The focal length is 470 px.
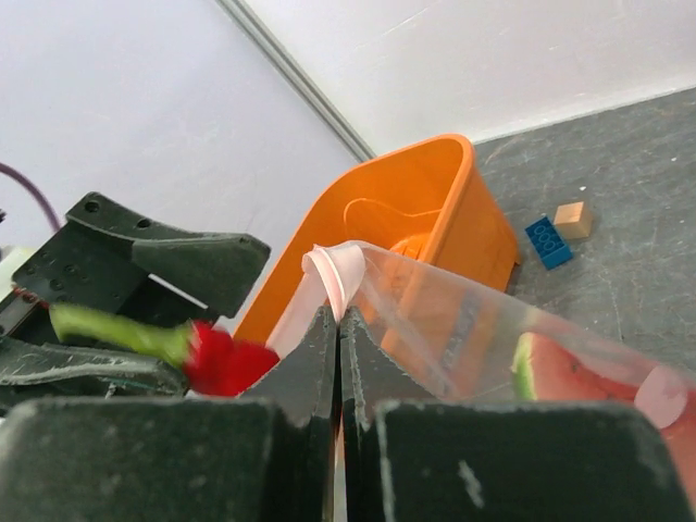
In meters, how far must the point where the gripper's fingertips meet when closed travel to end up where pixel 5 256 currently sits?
0.195

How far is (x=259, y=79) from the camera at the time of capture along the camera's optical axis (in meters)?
0.903

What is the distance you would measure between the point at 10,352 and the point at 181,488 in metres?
0.204

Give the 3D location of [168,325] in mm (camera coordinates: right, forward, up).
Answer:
(-96, 249, -35)

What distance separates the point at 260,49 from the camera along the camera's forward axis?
90.1 centimetres

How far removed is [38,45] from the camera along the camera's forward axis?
688mm

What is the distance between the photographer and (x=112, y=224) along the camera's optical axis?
235 millimetres

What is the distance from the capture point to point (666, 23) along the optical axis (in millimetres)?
554

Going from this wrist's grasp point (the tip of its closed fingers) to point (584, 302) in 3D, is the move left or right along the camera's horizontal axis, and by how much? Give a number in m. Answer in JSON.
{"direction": "right", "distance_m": 0.244}

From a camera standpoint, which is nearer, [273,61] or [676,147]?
[676,147]

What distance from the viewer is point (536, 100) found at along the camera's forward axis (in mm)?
726

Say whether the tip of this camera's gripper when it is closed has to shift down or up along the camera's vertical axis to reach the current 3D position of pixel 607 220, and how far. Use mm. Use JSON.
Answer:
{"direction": "up", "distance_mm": 63}

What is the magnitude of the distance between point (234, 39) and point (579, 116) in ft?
2.017

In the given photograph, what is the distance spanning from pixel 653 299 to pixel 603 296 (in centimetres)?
4.5

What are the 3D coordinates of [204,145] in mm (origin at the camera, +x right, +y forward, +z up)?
(-256, 839, 207)

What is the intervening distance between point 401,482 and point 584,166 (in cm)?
66.3

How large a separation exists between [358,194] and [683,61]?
43.7cm

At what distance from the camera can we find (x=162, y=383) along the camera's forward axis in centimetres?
15.9

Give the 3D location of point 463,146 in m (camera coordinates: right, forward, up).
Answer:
(0.123, 0.500, 0.122)

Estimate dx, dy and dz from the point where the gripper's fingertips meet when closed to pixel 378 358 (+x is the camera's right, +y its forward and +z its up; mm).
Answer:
(9, -50, -3)

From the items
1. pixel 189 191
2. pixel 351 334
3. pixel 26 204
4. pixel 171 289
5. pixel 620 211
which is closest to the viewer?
pixel 351 334

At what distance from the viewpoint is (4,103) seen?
663mm

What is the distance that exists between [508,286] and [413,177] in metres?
0.186

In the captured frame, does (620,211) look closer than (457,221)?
No

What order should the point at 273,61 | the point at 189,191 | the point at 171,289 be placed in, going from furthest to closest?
the point at 273,61 > the point at 189,191 > the point at 171,289

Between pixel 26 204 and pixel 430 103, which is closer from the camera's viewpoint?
pixel 26 204

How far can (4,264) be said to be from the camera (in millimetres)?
235
